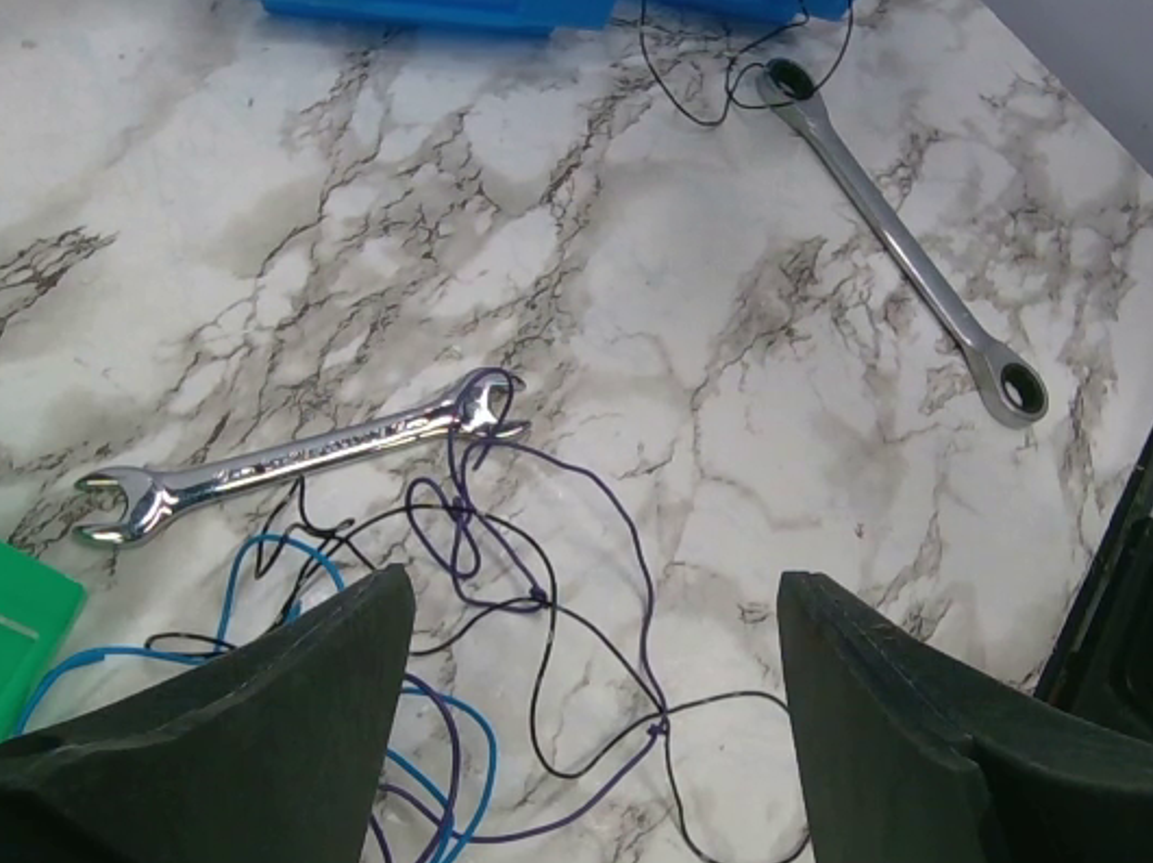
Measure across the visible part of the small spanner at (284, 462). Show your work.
Physical size ≈ 12.7 cm
Endpoints: (126, 504), (505, 405)
Apparent size = sqrt((505 - 126)^2 + (504 - 405)^2) = 392 px
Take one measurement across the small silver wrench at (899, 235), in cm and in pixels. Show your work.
Physical size ≈ 23.0 cm
Endpoints: (773, 62), (1034, 420)
Apparent size = sqrt((1034 - 773)^2 + (420 - 62)^2) = 443 px
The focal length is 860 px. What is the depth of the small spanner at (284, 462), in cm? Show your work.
Depth = focal length * physical size / apparent size = 860 * 12.7 / 392 = 27.9 cm
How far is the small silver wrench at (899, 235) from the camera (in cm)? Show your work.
Depth = focal length * physical size / apparent size = 860 * 23.0 / 443 = 44.7 cm
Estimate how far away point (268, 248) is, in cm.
30.4
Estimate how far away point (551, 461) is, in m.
0.305
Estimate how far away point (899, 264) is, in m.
0.439
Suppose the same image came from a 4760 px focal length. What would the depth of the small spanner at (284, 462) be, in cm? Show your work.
Depth = focal length * physical size / apparent size = 4760 * 12.7 / 392 = 154.2 cm
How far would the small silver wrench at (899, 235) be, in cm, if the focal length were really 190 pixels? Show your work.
Depth = focal length * physical size / apparent size = 190 * 23.0 / 443 = 9.9 cm
